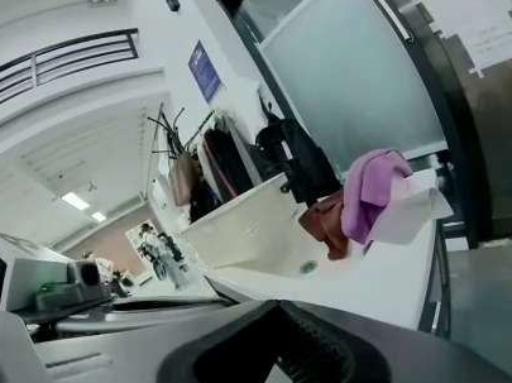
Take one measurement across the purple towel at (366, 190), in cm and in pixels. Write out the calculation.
Actual size ≈ 19.8 cm
Edge pixels: (342, 227), (394, 150)
Apparent size = √((394 − 342)² + (227 − 150)²) = 93 px
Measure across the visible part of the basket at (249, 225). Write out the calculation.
Actual size ≈ 14.7 cm
Edge pixels: (230, 201), (261, 255)
Apparent size = √((261 − 230)² + (255 − 201)²) = 62 px
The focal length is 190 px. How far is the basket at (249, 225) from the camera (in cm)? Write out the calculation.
Distance from the camera = focal length × actual size ÷ apparent size = 190 × 14.7 ÷ 62 = 45.0 cm
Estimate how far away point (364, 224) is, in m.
0.401
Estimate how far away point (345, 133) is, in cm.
124.9
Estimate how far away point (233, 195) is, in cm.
117.3
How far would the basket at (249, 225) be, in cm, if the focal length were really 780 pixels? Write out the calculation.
Distance from the camera = focal length × actual size ÷ apparent size = 780 × 14.7 ÷ 62 = 184.9 cm
